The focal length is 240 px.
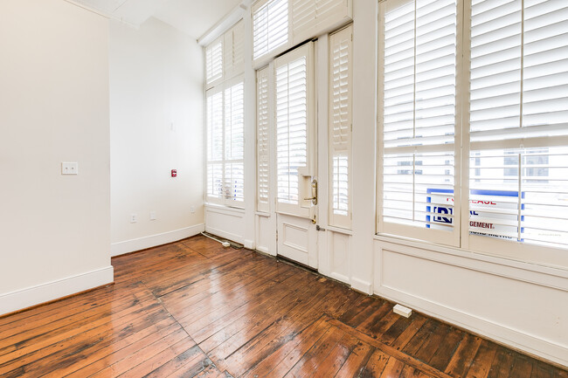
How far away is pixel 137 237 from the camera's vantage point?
3666 millimetres

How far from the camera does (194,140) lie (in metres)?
4.41

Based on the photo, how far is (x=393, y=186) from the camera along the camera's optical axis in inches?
83.2

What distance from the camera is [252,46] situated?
11.2 ft

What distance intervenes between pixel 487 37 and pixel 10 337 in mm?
3980

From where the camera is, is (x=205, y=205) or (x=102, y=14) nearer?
(x=102, y=14)

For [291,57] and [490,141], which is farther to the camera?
[291,57]

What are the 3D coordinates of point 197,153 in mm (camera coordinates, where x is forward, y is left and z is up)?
(4473, 1592, 663)

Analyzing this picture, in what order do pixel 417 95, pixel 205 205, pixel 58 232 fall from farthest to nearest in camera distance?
1. pixel 205 205
2. pixel 58 232
3. pixel 417 95

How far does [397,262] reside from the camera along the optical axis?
2131 millimetres

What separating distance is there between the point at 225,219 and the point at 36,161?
2432mm

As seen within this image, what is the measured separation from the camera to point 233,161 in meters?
3.92

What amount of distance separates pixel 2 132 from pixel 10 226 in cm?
80

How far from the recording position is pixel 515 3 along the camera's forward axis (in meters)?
1.53

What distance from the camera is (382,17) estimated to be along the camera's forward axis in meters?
2.12

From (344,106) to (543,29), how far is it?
135 centimetres

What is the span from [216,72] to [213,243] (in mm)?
2961

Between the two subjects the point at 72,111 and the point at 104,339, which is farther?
the point at 72,111

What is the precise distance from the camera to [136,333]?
179 centimetres

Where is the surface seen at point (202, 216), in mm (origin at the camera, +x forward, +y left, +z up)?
(4590, 1551, -531)

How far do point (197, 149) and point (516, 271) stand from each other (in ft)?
14.5

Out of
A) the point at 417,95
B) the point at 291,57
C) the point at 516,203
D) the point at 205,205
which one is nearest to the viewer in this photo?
the point at 516,203

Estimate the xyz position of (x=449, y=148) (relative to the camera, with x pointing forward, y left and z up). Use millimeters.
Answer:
(1831, -1254, 304)
